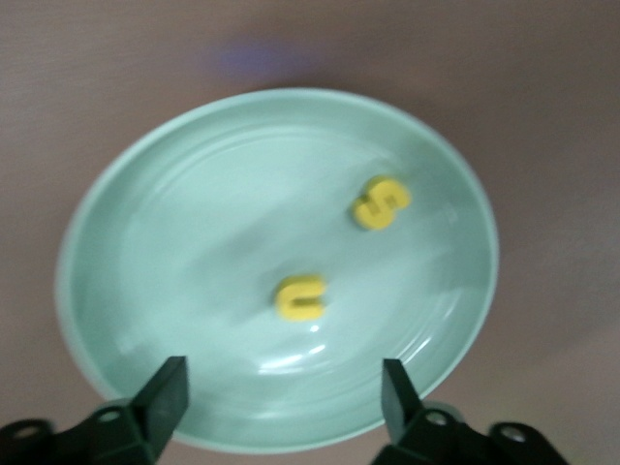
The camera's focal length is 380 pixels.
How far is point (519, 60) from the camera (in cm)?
16.3
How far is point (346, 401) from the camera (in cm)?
22.4
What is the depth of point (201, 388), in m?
0.207
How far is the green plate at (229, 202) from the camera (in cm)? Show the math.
Physical size ~ 19.2 cm
Edge pixels: (58, 271), (496, 271)
Size in the image = 496 - 58 = 438 px
Distance from the camera = focal length * physical size / size in the image = 380 * 19.2 / 438 = 16.7 cm
